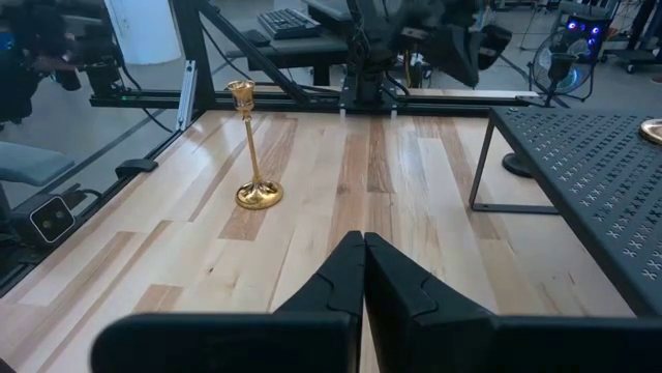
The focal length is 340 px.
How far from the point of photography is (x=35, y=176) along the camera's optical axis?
63.9 cm

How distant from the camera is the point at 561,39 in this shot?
10.120 feet

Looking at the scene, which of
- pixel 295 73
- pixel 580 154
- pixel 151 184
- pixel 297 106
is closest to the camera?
pixel 580 154

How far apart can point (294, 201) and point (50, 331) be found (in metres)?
0.279

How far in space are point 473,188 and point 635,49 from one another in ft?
15.125

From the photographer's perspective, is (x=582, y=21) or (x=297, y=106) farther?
(x=582, y=21)

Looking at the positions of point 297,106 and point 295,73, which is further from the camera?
point 295,73

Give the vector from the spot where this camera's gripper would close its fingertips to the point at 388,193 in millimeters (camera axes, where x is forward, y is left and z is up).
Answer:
(362, -70, 11)

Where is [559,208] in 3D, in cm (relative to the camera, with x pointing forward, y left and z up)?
(23.9, -16.4, -1.5)

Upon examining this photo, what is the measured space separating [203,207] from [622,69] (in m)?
4.708

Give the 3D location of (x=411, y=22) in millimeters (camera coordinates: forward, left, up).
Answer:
(448, -108, 221)

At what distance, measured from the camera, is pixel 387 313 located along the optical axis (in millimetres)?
73

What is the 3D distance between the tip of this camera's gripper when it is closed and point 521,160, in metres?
0.253

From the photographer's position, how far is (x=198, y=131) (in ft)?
2.104

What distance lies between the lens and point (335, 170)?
0.522 m

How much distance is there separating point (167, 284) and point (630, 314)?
0.448m

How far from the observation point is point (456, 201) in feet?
1.492

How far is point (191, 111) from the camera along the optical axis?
0.665m

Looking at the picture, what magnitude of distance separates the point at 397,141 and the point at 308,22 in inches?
26.39

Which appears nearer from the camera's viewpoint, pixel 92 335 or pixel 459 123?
pixel 92 335

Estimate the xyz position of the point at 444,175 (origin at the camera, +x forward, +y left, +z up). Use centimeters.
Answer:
(50.9, -17.2, 1.8)

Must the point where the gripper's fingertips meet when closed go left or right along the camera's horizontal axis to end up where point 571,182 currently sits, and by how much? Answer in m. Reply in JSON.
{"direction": "right", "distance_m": 0.170}

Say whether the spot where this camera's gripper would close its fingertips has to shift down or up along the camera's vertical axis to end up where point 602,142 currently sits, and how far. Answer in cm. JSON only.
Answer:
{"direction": "up", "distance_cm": 5.9}

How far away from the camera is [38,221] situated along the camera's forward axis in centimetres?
36.3

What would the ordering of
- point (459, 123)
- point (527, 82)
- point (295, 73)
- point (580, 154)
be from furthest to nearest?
1. point (527, 82)
2. point (295, 73)
3. point (459, 123)
4. point (580, 154)

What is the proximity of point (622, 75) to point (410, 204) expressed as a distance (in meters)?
4.286

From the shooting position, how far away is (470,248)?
382 millimetres
